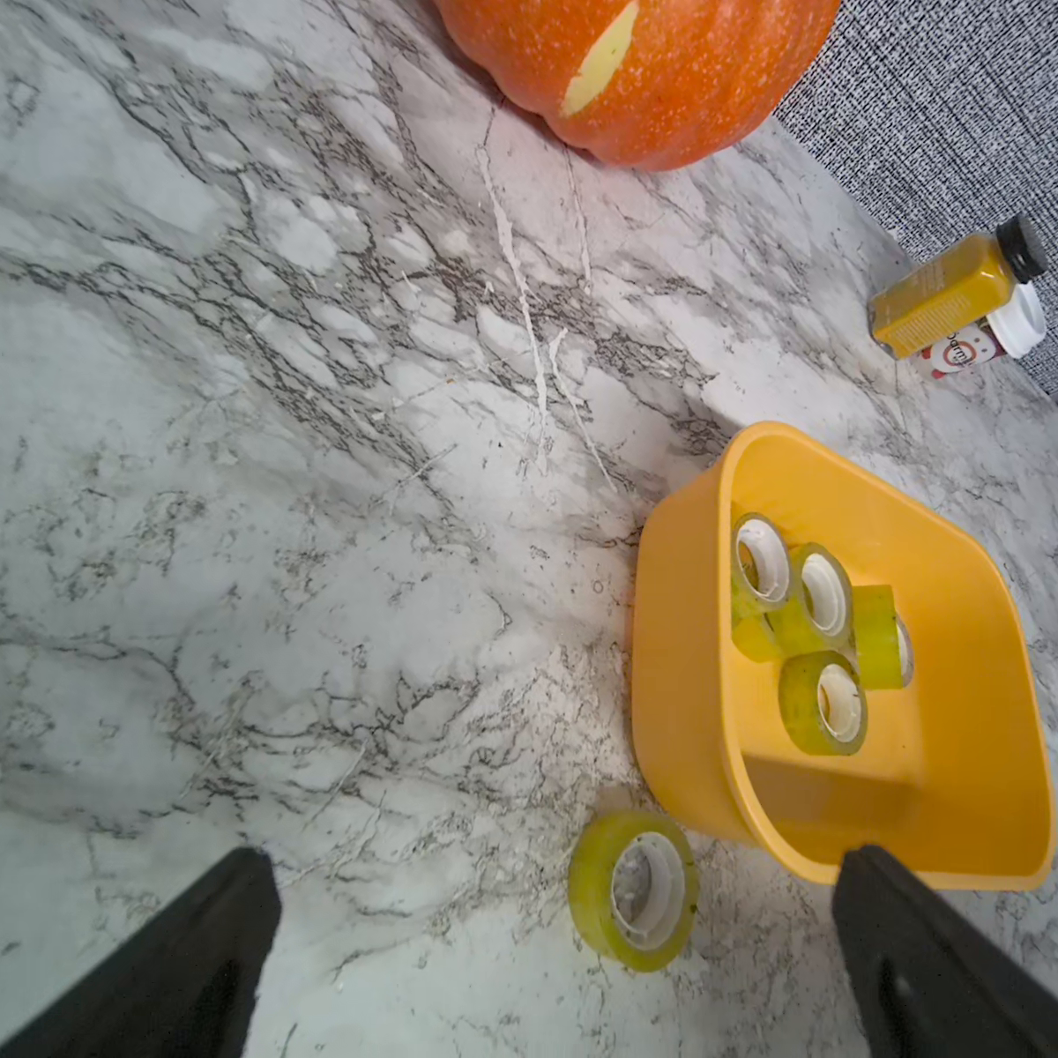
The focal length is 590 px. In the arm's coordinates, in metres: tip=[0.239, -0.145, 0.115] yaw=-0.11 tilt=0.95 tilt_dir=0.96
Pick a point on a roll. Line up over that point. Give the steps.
Roll: pixel (629, 868)
Spot straight below the gripper: (351, 819)
Gap right in the image ≈ 0.106 m
Gap up in the image ≈ -0.020 m
Image right, in the arm's axes = (cos(yaw), sin(yaw)) = (cos(-0.11), sin(-0.11)) = (0.994, -0.110)
Image up, in the arm's axes = (-sin(yaw), cos(yaw)) = (0.110, 0.994)
Move = gap right × image right + gap up × image up = 0.106 × (0.994, -0.110) + (-0.020) × (0.110, 0.994) = (0.103, -0.032) m
New position = tip + move = (0.239, -0.145) + (0.103, -0.032) = (0.342, -0.177) m
Length of the move = √(0.103² + (-0.032)²) = 0.108 m
Lined up already (within 0.02 m)? 0.108 ≥ 0.02, so no
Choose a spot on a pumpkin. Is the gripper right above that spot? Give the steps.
Pumpkin: pixel (653, 82)
Spot straight below the gripper: (351, 819)
Gap right in the image ≈ 0.078 m
Gap up in the image ≈ 0.263 m
Image right, in the arm's axes = (cos(yaw), sin(yaw)) = (cos(-0.11), sin(-0.11)) = (0.994, -0.110)
Image up, in the arm's axes = (-sin(yaw), cos(yaw)) = (0.110, 0.994)
Move = gap right × image right + gap up × image up = 0.078 × (0.994, -0.110) + 0.263 × (0.110, 0.994) = (0.106, 0.253) m
New position = tip + move = (0.239, -0.145) + (0.106, 0.253) = (0.345, 0.108) m
Length of the move = √(0.106² + 0.253²) = 0.274 m
Lined up (within 0.02 m)? 0.274 ≥ 0.02, so no
